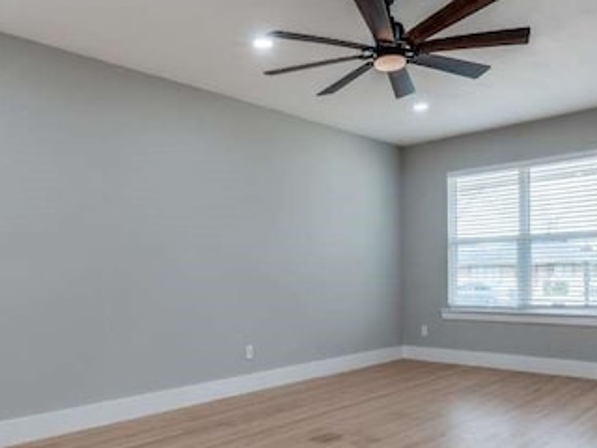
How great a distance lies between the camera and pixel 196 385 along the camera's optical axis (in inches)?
196

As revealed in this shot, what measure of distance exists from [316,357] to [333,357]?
0.28 metres

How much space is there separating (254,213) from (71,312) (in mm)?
1992

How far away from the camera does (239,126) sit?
5.62m

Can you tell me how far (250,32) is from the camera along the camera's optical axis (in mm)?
4096

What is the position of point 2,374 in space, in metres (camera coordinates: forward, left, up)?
(3.89, 1.96, -1.01)

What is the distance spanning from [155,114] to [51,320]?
73.0 inches

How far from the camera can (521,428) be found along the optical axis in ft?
12.7

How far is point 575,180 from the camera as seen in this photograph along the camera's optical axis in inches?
237

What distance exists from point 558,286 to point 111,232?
4510 millimetres

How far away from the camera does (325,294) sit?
630cm

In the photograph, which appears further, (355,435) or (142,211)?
(142,211)

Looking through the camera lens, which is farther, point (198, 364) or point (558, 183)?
point (558, 183)

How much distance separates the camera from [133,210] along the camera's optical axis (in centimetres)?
473

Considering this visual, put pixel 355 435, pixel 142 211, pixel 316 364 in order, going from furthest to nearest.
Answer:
1. pixel 316 364
2. pixel 142 211
3. pixel 355 435

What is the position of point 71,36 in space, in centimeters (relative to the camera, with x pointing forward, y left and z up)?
(423, 153, 125)

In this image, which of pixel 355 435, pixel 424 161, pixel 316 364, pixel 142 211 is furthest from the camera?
pixel 424 161

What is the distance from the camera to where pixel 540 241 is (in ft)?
20.5

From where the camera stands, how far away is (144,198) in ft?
15.8

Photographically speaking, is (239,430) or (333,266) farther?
(333,266)

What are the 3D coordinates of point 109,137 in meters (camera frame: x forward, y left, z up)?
(4.65, 1.44, 0.64)

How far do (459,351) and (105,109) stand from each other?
4649mm

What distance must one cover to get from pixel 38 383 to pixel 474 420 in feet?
10.2
